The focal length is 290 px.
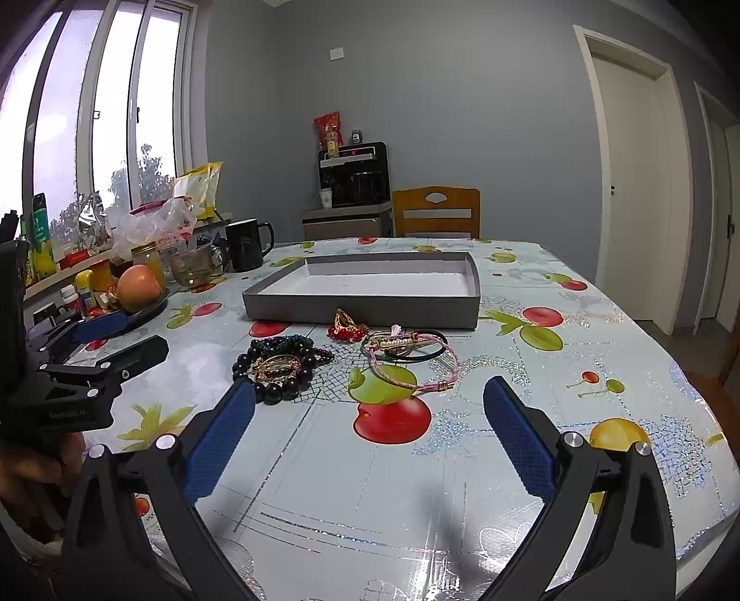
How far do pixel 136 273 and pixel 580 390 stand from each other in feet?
2.083

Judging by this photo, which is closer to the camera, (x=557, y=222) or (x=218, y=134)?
(x=218, y=134)

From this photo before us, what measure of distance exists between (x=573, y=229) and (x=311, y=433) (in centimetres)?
171.4

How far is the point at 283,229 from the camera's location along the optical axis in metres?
1.737

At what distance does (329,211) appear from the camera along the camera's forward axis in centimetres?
130.7

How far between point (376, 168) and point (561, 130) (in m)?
1.097

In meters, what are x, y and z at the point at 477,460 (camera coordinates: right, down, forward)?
(0.066, 0.093, 0.140)

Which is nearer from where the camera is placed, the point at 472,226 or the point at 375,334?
the point at 375,334

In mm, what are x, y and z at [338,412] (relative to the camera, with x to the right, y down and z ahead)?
(-20, 79, 194)

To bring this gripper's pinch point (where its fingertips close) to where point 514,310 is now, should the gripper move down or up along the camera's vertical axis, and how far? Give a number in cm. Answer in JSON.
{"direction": "up", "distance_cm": 2.7}

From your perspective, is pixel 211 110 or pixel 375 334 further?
pixel 211 110

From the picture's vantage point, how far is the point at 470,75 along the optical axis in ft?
3.619

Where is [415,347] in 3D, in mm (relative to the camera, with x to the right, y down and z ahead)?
(47, 42, 266)

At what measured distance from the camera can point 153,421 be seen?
0.179 m

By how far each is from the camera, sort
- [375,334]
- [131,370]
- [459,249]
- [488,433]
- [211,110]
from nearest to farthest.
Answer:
[131,370]
[488,433]
[375,334]
[459,249]
[211,110]

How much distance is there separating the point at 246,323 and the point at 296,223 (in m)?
1.529

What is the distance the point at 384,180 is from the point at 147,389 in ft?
4.773

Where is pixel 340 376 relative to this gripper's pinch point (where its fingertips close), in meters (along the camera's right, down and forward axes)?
(-0.023, 0.025, 0.108)

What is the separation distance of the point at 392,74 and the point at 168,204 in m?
1.374

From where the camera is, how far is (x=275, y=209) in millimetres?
1644

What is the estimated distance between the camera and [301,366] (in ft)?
0.769

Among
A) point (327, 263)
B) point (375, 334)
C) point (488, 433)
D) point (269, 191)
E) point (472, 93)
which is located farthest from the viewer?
point (269, 191)

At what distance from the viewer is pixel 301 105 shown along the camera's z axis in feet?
4.694

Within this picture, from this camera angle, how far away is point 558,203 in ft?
4.093

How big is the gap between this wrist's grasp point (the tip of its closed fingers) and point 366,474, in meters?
0.063

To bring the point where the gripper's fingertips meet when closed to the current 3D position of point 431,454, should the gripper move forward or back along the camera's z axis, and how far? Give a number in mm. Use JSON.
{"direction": "forward", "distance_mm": 22}

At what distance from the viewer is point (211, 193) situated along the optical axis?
1.065 m
